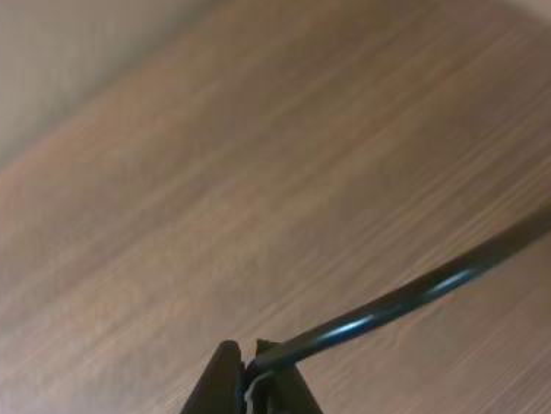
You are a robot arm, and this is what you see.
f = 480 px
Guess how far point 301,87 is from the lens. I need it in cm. About 34.6 cm.
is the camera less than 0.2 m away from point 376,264 No.
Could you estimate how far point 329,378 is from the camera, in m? About 0.262 m.
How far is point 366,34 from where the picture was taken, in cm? About 35.4 cm.
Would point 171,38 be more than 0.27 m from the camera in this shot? Yes.
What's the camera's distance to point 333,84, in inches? About 13.4 in.
